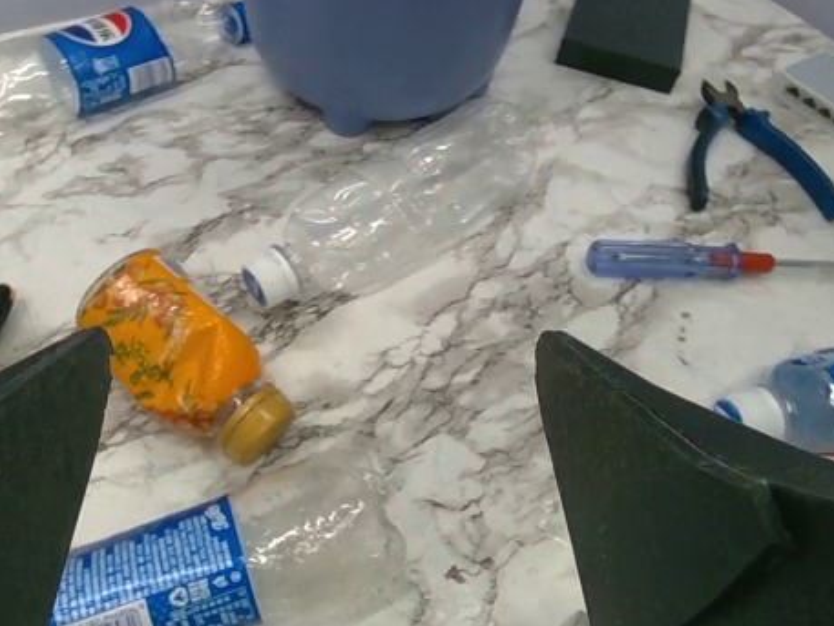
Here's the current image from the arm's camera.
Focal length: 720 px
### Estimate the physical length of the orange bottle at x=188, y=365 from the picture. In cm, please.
Best guess, 11.8 centimeters.

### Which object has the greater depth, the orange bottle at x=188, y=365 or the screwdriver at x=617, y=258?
My answer is the screwdriver.

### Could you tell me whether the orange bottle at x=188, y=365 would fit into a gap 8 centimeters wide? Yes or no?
yes

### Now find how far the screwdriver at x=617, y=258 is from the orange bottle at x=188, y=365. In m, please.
Around 0.278 meters, point to point.

